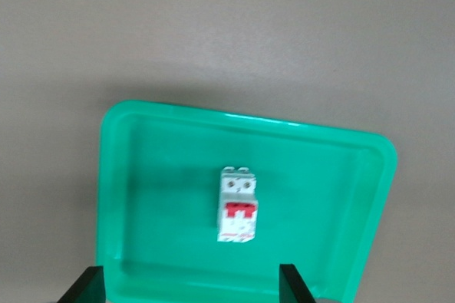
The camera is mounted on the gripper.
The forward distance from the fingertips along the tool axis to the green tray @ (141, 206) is 21.2 centimetres.
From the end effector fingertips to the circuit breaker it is 14.4 centimetres.
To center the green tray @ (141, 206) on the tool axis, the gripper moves 7.6 centimetres left and 2.1 centimetres down.
